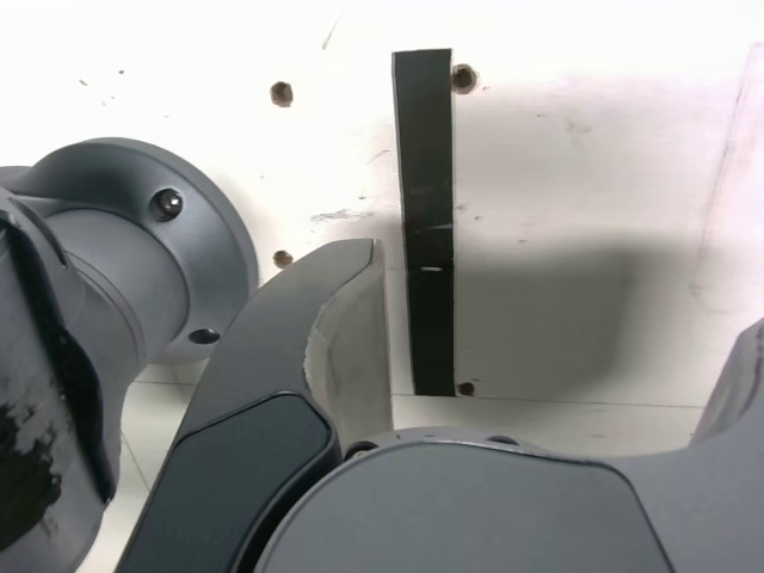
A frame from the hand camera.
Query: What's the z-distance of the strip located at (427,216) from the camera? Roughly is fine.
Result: 18 centimeters
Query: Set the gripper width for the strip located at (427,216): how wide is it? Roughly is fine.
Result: 2 centimeters
